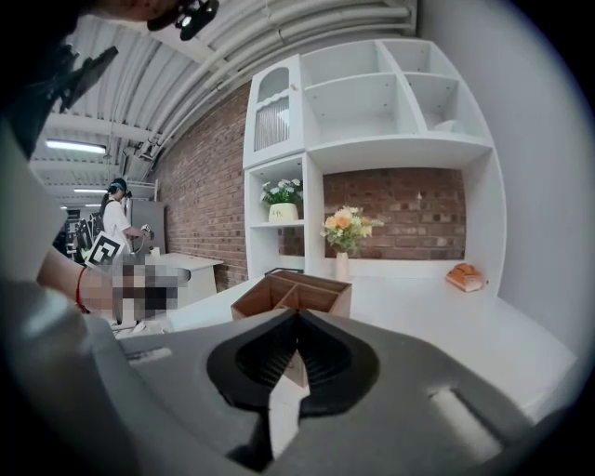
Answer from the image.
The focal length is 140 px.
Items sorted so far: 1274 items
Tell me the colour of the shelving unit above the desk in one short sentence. The shelving unit is white.
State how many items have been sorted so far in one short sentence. So far, 1274 items have been sorted.
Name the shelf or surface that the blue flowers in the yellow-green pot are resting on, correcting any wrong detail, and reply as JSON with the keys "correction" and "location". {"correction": "The flowers in the pot are white, not blue.", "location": "on a shelf of the white unit"}
Can you tell how far the box @ (290, 294) is from the camera? ~10.2 inches.
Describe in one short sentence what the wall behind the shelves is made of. The wall behind the shelves is made of brick.
